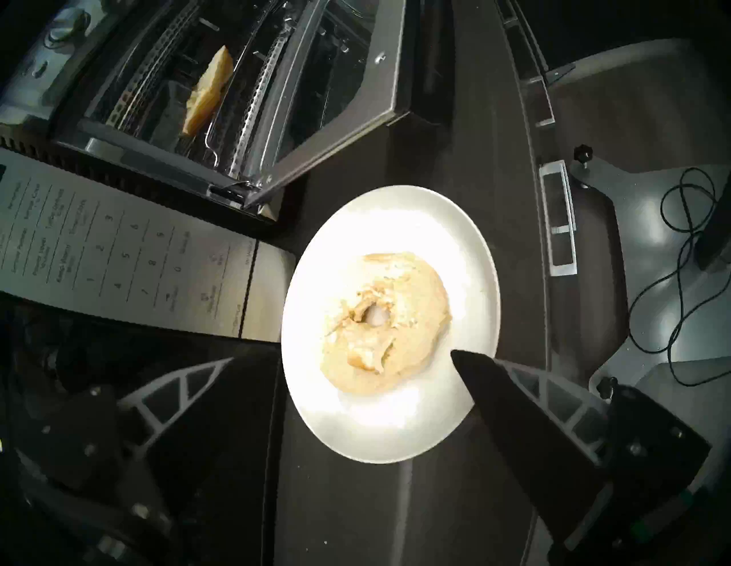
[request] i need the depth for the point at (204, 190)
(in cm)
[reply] About 23.5 centimetres
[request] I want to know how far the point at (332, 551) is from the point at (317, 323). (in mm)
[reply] About 177 millimetres
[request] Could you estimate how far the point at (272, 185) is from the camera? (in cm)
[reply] About 21.1 centimetres
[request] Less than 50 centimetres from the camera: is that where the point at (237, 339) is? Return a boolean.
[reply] True
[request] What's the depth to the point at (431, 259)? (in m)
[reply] About 0.174 metres
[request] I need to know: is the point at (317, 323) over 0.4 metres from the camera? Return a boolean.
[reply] False
